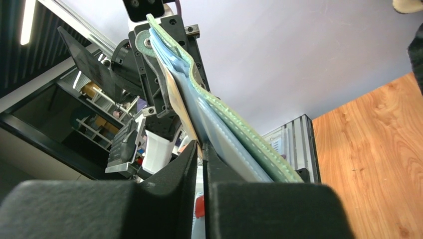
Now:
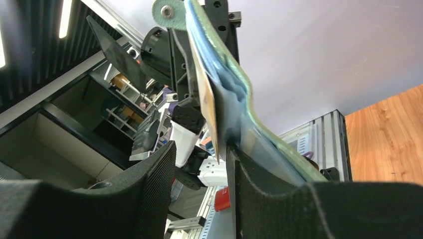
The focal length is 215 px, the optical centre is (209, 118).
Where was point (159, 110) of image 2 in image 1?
[136, 120]
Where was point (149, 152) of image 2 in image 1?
[128, 163]
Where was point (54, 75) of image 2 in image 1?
[15, 85]
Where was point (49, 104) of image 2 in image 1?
[10, 116]
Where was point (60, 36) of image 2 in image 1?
[22, 43]
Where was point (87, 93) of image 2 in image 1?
[54, 103]
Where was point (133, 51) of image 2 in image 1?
[108, 61]
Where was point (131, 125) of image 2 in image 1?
[104, 135]
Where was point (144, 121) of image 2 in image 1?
[121, 132]
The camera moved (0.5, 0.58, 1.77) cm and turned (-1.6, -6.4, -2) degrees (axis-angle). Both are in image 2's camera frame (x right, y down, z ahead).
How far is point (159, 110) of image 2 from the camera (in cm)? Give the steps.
In image 1: (136, 120)
Lens distortion: small
Without the rotation = (136, 120) rotated by (1.6, 6.4, 2) degrees = (162, 112)
Parallax in x = 162 - 159 = 3 px, too small to triangulate
Depth: about 72.5 cm
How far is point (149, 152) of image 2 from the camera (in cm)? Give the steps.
In image 1: (128, 163)
Lens distortion: small
Without the rotation = (128, 163) rotated by (1.6, 6.4, 2) degrees = (153, 153)
Parallax in x = 153 - 149 = 4 px, too small to triangulate
Depth: about 57.4 cm
